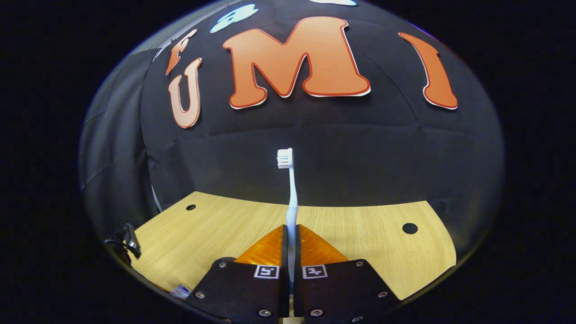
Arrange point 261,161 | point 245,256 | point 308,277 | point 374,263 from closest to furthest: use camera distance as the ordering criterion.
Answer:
point 308,277, point 245,256, point 374,263, point 261,161

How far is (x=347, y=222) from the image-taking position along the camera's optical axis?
1.098ft

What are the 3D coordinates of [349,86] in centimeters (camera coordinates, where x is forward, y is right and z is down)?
(24.8, 14.1, -22.4)

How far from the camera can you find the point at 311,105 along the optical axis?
30.5 cm

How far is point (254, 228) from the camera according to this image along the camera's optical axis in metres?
0.379

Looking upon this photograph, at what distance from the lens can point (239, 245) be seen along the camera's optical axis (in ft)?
1.029

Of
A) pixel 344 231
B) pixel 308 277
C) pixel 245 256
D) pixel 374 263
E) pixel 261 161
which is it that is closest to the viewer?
pixel 308 277

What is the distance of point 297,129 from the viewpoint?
34.6cm

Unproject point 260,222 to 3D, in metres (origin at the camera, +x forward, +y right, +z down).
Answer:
(0.402, -0.072, 0.152)

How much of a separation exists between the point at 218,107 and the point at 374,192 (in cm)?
54.0

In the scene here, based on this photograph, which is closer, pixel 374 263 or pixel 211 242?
pixel 374 263

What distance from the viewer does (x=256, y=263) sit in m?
0.076

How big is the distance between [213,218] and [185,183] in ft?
0.841

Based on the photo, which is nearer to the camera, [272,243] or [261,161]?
[272,243]

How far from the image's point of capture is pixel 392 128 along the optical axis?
27.1 cm

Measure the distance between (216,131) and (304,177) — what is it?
0.321 m

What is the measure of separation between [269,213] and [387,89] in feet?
1.652

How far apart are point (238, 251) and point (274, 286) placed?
0.300 meters

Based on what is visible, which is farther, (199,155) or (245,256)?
(199,155)

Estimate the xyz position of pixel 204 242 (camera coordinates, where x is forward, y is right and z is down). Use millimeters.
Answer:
(325, -221, 207)

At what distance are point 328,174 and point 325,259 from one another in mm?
327

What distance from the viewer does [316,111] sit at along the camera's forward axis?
310mm

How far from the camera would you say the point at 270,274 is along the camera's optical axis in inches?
2.41
